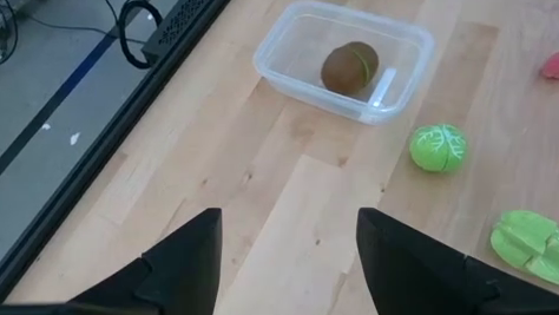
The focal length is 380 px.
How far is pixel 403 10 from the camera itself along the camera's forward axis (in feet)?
1.647

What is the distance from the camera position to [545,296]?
2.42 inches

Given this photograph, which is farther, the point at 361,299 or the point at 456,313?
the point at 361,299

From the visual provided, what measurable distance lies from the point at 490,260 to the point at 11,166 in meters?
1.714

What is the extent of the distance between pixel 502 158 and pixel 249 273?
0.276 m

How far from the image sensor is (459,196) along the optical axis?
0.377m

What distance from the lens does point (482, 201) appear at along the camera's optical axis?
373mm

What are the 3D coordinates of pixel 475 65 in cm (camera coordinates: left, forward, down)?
(-22.3, 44.8, -10.5)

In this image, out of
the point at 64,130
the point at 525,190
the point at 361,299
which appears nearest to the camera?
the point at 361,299

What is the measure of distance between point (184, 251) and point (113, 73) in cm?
177.5

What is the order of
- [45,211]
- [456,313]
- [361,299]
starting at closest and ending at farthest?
[456,313] → [361,299] → [45,211]

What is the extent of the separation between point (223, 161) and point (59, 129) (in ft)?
4.638

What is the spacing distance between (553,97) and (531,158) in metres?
0.082

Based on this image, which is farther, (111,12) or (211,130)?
(111,12)

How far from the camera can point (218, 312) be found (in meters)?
0.350

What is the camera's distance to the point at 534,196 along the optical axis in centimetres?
37.0

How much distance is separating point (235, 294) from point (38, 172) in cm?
143.0

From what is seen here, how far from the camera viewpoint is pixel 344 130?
426mm

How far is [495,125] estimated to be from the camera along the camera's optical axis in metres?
0.409

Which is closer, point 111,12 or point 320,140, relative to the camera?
point 320,140

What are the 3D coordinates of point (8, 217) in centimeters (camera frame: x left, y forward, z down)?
(102.6, 137.3, 22.8)

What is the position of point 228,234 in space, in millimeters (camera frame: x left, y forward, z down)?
(53, 384, 78)

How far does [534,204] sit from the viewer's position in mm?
366
